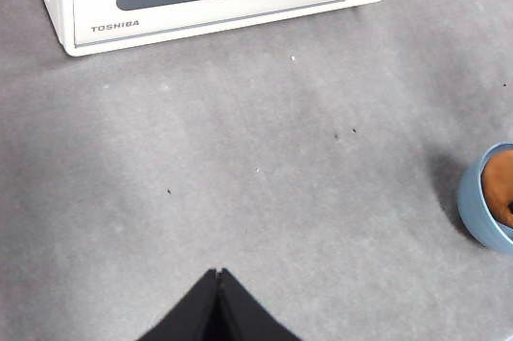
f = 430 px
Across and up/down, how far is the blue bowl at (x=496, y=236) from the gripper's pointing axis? right: 0.266 m, then down: 0.112 m
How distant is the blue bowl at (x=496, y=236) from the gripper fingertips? about 0.398 m
